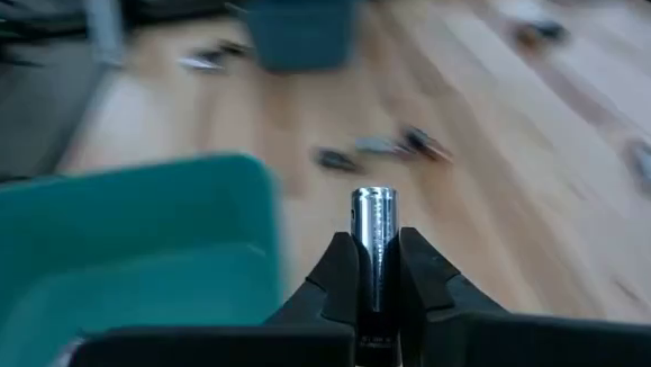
viewer distance to the spot at column 198, row 305: 23.6 centimetres
the spot at column 178, row 137 distance from lens: 37.2 centimetres
camera range to the silvery battery @ column 374, row 220: 9.6 centimetres
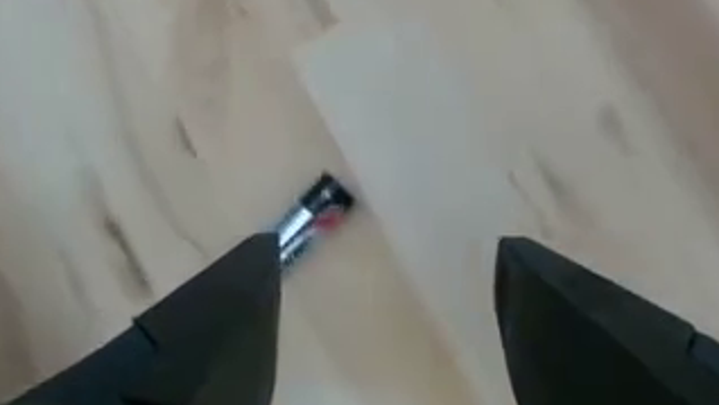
viewer distance to the spot at column 591, row 48: 24.6 centimetres
the small battery @ column 310, row 213 distance from lens: 23.9 centimetres
camera range to the spot at column 319, row 322: 24.1 centimetres
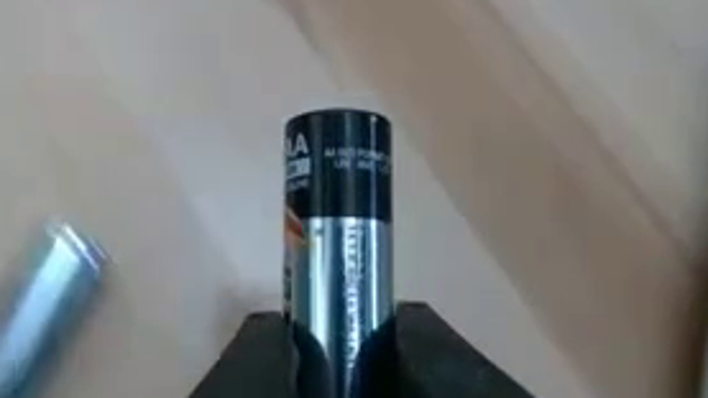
viewer distance to the dark cylindrical battery @ column 341, row 294: 9.3 centimetres
the silvery battery @ column 8, row 368 distance from lens: 12.9 centimetres
camera range to the spot at column 420, row 100: 17.1 centimetres
